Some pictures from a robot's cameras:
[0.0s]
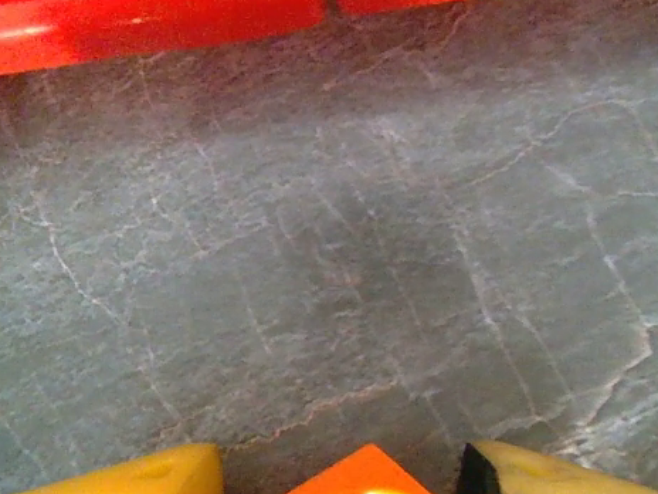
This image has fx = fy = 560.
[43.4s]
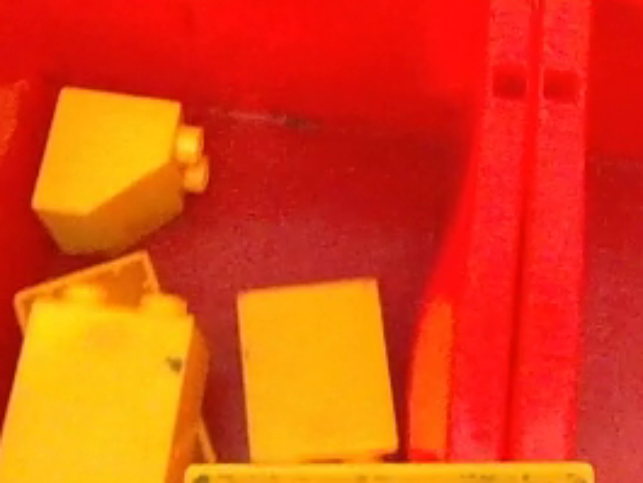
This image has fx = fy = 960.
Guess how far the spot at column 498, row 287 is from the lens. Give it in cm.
16.9 centimeters.
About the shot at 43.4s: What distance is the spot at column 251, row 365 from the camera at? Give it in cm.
20.9 centimeters.
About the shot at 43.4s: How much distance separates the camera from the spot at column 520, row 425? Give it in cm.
15.9 centimeters.
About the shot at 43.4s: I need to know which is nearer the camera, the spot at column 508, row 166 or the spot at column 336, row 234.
The spot at column 508, row 166.
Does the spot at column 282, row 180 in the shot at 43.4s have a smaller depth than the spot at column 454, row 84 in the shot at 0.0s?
No.
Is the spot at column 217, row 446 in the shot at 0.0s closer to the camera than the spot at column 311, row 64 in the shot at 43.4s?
Yes.
